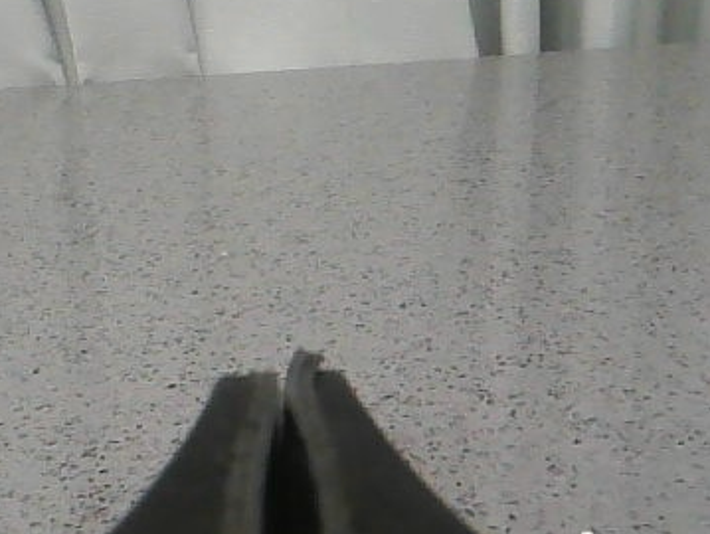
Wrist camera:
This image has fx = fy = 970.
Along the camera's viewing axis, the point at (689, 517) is 0.24 m out.
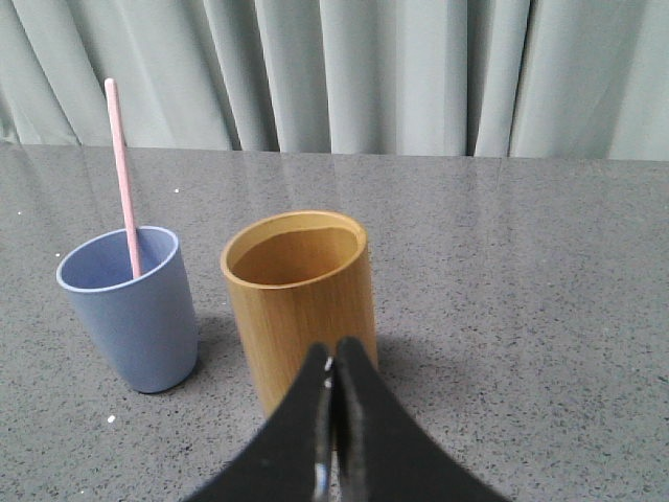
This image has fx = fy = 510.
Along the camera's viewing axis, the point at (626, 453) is 0.30 m out.
